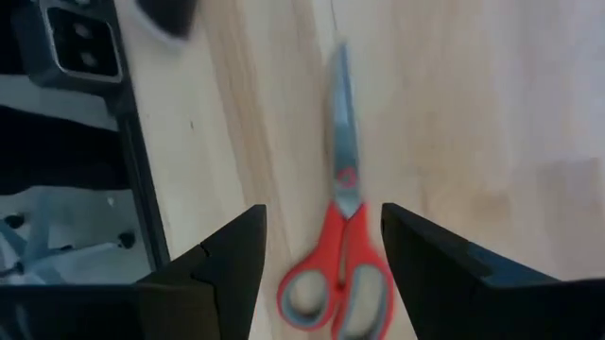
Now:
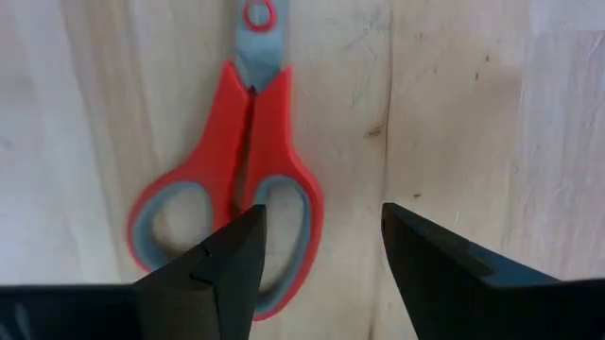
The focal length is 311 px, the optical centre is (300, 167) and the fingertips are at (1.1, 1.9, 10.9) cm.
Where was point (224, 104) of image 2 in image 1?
[329, 224]
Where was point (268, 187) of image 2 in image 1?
[359, 270]
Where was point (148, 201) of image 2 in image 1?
[288, 283]
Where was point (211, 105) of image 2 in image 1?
[322, 225]
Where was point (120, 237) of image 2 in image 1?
[271, 305]
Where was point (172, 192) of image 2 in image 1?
[301, 275]
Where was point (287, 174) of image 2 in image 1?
[369, 262]
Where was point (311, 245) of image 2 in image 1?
[389, 307]
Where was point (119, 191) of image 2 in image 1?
[271, 276]
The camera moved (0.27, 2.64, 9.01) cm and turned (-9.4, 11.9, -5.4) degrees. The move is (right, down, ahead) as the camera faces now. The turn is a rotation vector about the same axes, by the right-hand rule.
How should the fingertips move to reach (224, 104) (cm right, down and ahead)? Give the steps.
Match in image 1: (329, 224)
Lens distortion: small
Corrected for the turn = (329, 224) rotated by (9.4, -11.9, 5.4) degrees = (261, 172)
Parallax in y = 172 - 104 = 68 px
Pixels from centre = 172 - 167 = 5 px
Depth = (focal length * move down - pixels from centre * move ahead) / parallax = (311 * 2.64 - 5 * 9.01) / 68 = (821.04 - 45.05) / 68 = 775.99 / 68 = 11.4 cm
Right of the camera = (x - centre x) * depth / focal length = (224 - 300) * 11.4 / 311 = -2.8 cm
Down from the camera = (y - centre y) * depth / focal length = (104 - 167) * 11.4 / 311 = -2.3 cm
From the fingertips = (right, down, depth) - fingertips = (-2.8, -2.3, 11.4) - (1.1, 1.9, 10.9) = (-3.9, -4.2, 0.5) cm
Between the fingers? no
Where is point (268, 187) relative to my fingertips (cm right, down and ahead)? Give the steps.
Match in image 1: (359, 270)
Lens distortion: small
Corrected for the turn = (359, 270) rotated by (9.4, -11.9, 5.4) degrees = (286, 217)
Parallax in y = 217 - 187 = 30 px
Pixels from centre = 217 - 167 = 50 px
Depth = (focal length * move down - pixels from centre * move ahead) / parallax = (311 * 2.64 - 50 * 9.01) / 30 = (821.04 - 450.5) / 30 = 370.54 / 30 = 12.4 cm
Right of the camera = (x - centre x) * depth / focal length = (268 - 300) * 12.4 / 311 = -1.3 cm
Down from the camera = (y - centre y) * depth / focal length = (187 - 167) * 12.4 / 311 = 0.8 cm
From the fingertips = (right, down, depth) - fingertips = (-1.3, 0.8, 12.4) - (1.1, 1.9, 10.9) = (-2.4, -1.1, 1.5) cm
Between the fingers? no
